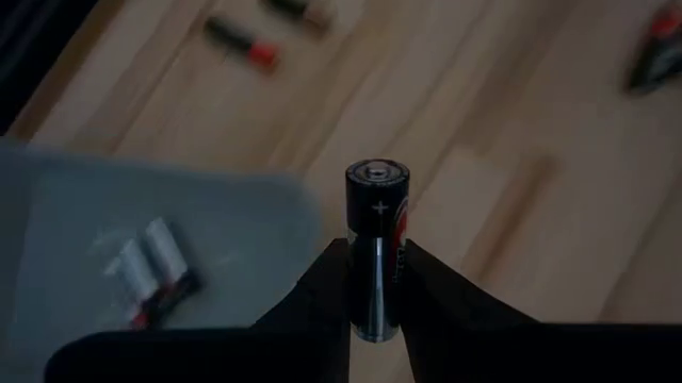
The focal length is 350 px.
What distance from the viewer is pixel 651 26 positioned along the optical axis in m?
0.227

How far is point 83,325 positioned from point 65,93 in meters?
0.151

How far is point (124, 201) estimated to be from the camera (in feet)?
0.719

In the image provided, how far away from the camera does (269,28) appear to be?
0.229m

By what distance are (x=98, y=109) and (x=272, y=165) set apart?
0.398 feet

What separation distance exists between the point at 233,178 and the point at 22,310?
151mm

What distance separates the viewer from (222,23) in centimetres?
22.5

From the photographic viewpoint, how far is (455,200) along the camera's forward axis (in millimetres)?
221

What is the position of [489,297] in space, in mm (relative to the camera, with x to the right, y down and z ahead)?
(29, 20, 68)

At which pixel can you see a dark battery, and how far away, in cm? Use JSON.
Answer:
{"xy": [375, 239], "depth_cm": 8.1}

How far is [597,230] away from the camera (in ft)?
0.720

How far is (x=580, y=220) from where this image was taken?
22.0cm

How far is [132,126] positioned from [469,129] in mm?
220

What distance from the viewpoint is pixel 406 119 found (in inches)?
8.84

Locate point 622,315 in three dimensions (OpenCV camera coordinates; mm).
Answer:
(177, 77, 216)
